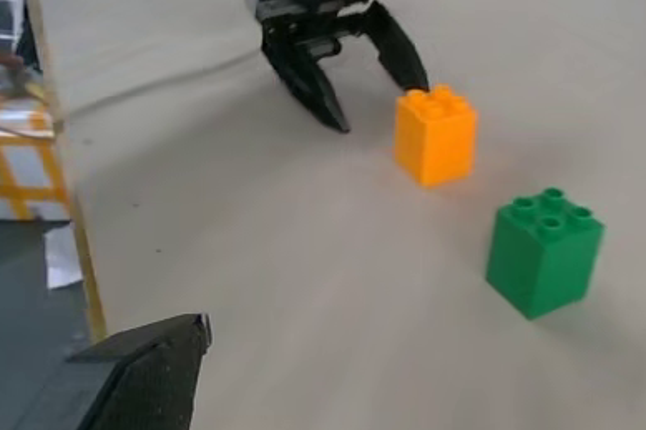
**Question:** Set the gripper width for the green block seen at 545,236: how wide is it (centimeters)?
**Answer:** 4.2 centimetres

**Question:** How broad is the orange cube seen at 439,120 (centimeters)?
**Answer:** 4.2 centimetres

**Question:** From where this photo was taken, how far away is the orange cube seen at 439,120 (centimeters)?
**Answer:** 33.0 centimetres

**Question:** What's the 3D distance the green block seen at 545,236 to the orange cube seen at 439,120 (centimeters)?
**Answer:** 10.6 centimetres

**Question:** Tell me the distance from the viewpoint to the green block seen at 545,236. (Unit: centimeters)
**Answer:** 25.4 centimetres

